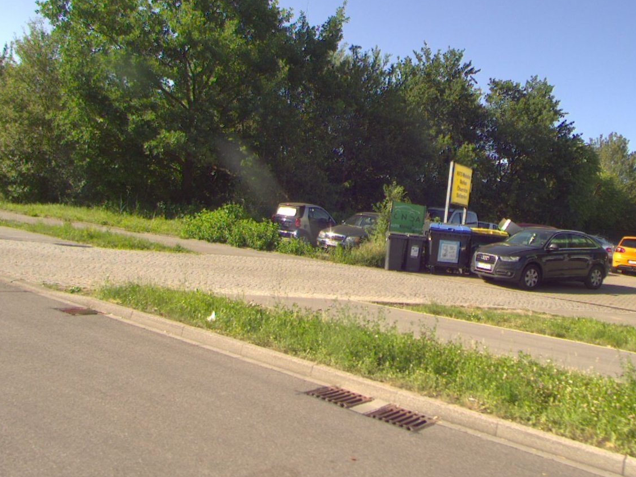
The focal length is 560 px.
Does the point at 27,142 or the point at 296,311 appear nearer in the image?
the point at 296,311

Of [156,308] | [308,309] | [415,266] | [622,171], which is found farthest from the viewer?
[622,171]

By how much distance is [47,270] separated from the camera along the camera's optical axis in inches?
428

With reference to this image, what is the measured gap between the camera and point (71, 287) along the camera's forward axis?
955 cm

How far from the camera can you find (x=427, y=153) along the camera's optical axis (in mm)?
28270

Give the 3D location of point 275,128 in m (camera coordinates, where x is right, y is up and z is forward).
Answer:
(-1.60, 4.14, 22.18)

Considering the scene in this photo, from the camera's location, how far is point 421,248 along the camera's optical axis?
16030 mm

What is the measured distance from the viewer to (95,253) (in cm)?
1391

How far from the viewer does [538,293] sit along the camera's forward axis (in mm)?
14058

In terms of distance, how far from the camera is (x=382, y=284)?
41.5 ft

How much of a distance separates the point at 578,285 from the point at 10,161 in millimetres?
22975

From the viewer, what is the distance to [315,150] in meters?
25.4

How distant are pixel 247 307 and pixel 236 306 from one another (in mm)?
934

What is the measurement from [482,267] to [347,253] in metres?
4.06

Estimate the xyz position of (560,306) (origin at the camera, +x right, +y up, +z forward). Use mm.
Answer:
(5311, -1423, 11832)

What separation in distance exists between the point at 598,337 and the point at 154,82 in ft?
61.1

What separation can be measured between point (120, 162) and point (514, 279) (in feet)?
55.5

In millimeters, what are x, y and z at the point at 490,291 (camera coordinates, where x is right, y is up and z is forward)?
(4121, -1221, 13013)

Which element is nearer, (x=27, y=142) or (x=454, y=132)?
(x=27, y=142)

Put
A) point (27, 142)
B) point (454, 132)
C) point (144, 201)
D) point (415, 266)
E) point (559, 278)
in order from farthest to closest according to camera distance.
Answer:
point (454, 132), point (144, 201), point (27, 142), point (415, 266), point (559, 278)

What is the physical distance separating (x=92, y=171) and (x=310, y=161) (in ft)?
31.8

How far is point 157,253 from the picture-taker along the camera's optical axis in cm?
1490

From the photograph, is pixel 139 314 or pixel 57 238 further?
pixel 57 238
